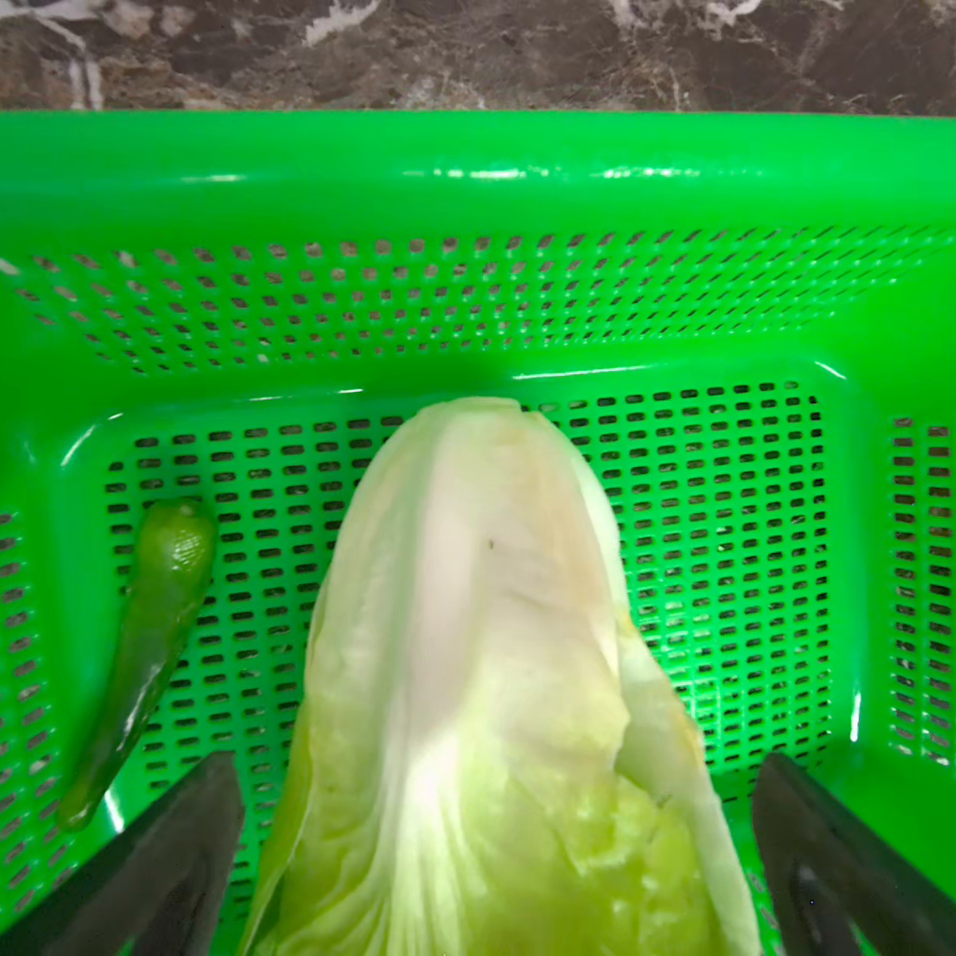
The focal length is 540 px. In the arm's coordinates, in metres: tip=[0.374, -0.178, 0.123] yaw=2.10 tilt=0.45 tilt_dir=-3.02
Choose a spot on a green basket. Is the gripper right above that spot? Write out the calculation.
Green basket: at (492, 166)
Spot straight below the gripper: (478, 759)
Error right in the image ~ 0.005 m
Error up in the image ~ 0.106 m
Image right, in the arm's axes = (cos(yaw), sin(yaw)) = (cos(2.10), sin(2.10)) = (-0.505, 0.863)
Image up, in the arm's axes = (-sin(yaw), cos(yaw)) = (-0.863, -0.505)
Move = error right * image right + error up * image up = 0.005 * (-0.505, 0.863) + 0.106 * (-0.863, -0.505) = (-0.094, -0.049) m
Target = tip + move = (0.374, -0.178) + (-0.094, -0.049) = (0.280, -0.227) m
Distance to move = sqrt((-0.094)**2 + (-0.049)**2) = 0.106 m
Lined up (within 0.02 m)? 0.106 >= 0.02, so no
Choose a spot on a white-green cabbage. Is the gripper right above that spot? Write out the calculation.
White-green cabbage: at (492, 662)
Spot straight below the gripper: (478, 759)
Error right in the image ~ 0.004 m
Error up in the image ~ 0.015 m
Image right, in the arm's axes = (cos(yaw), sin(yaw)) = (cos(2.10), sin(2.10)) = (-0.505, 0.863)
Image up, in the arm's axes = (-sin(yaw), cos(yaw)) = (-0.863, -0.505)
Move = error right * image right + error up * image up = 0.004 * (-0.505, 0.863) + 0.015 * (-0.863, -0.505) = (-0.015, -0.004) m
Target = tip + move = (0.374, -0.178) + (-0.015, -0.004) = (0.359, -0.182) m
Distance to move = sqrt((-0.015)**2 + (-0.004)**2) = 0.016 m
Lined up (within 0.02 m)? 0.016 < 0.02, so yes
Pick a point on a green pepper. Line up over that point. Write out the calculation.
Green pepper: at (151, 638)
Spot straight below the gripper: (478, 759)
Error right in the image ~ -0.092 m
Error up in the image ~ -0.002 m
Image right, in the arm's axes = (cos(yaw), sin(yaw)) = (cos(2.10), sin(2.10)) = (-0.505, 0.863)
Image up, in the arm's axes = (-sin(yaw), cos(yaw)) = (-0.863, -0.505)
Move = error right * image right + error up * image up = -0.092 * (-0.505, 0.863) + (-0.002) * (-0.863, -0.505) = (0.048, -0.078) m
Target = tip + move = (0.374, -0.178) + (0.048, -0.078) = (0.422, -0.256) m
Distance to move = sqrt(0.048**2 + (-0.078)**2) = 0.092 m
Already lined up (within 0.02 m)? 0.092 >= 0.02, so no
